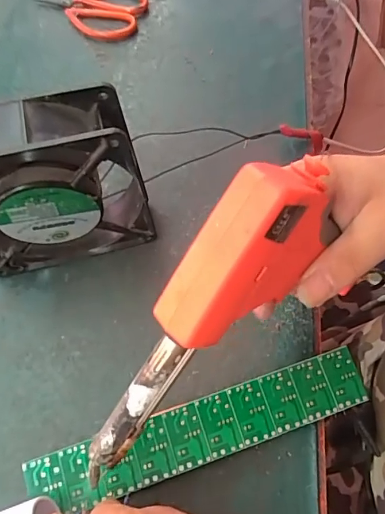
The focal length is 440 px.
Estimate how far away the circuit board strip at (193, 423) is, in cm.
26.3
